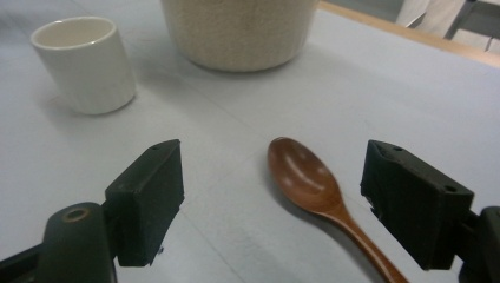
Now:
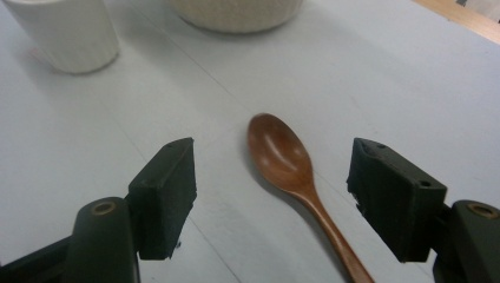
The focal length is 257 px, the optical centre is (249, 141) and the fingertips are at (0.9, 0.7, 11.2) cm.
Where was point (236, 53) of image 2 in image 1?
[247, 90]
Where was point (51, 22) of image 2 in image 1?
[76, 67]
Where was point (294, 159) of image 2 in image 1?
[319, 180]
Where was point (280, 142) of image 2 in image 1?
[302, 164]
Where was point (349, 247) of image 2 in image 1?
[394, 267]
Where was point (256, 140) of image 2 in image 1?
[277, 162]
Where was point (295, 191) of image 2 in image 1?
[324, 212]
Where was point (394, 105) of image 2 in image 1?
[408, 125]
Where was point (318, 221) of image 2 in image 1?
[355, 242]
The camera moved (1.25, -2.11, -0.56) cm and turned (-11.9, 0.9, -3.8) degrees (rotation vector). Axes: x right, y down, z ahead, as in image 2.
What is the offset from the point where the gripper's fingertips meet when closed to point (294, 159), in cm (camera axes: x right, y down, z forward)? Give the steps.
Match in image 1: (319, 180)
Lens distortion: small
Corrected for the turn = (319, 180) rotated by (11.9, -0.9, 3.8) degrees = (313, 131)
Shift in y = 131 − 159 = -28 px
Pixels from centre = 131 − 141 = -10 px
Depth = (focal length × move down − pixels from centre × move ahead) / shift = (257 × (-2.11) − (-10) × (-0.56)) / (-28) = (-542.27 − 5.6) / (-28) = -547.87 / (-28) = 19.6 cm
Right of the camera = (x − centre x) × depth / focal length = (294 − 249) × 19.6 / 257 = 3.4 cm
Down from the camera = (y − centre y) × depth / focal length = (159 − 141) × 19.6 / 257 = 1.4 cm
Offset = (right, down, depth) − fingertips = (3.4, 1.4, 19.6) − (0.9, 0.7, 11.2) = (2.5, 0.7, 8.4) cm
Between the fingers? no
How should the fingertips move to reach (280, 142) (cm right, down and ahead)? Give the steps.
Match in image 1: (302, 164)
Lens distortion: small
Corrected for the turn = (302, 164) rotated by (11.9, -0.9, 3.8) degrees = (298, 114)
Shift in y = 114 − 142 = -28 px
Pixels from centre = 114 − 141 = -27 px
Depth = (focal length × move down − pixels from centre × move ahead) / shift = (257 × (-2.11) − (-27) × (-0.56)) / (-28) = (-542.27 − 15.12) / (-28) = -557.39 / (-28) = 19.9 cm
Right of the camera = (x − centre x) × depth / focal length = (280 − 249) × 19.9 / 257 = 2.4 cm
Down from the camera = (y − centre y) × depth / focal length = (142 − 141) × 19.9 / 257 = 0.1 cm
Offset = (right, down, depth) − fingertips = (2.4, 0.1, 19.9) − (0.9, 0.7, 11.2) = (1.5, -0.6, 8.7) cm
Between the fingers? no
